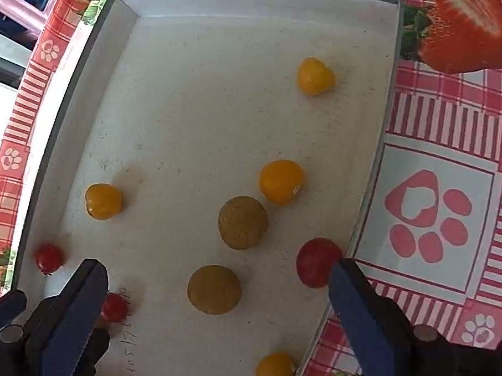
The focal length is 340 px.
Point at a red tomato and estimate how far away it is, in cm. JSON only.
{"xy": [319, 252], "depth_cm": 14.6}
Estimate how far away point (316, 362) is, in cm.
15.2
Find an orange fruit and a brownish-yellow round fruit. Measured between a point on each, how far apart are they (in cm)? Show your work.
Orange fruit: pixel (282, 178), depth: about 16.0 cm
Brownish-yellow round fruit: pixel (242, 217), depth: about 16.1 cm
Gap in the image plane: about 2.7 cm
Depth gap = 16.1 - 16.0 = 0.1 cm
Straight-line distance = sqrt(gap in the image plane^2 + depth gap^2) = sqrt(2.7^2 + 0.1^2) = 2.7 cm
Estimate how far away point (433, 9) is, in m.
0.154
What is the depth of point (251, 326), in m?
0.168
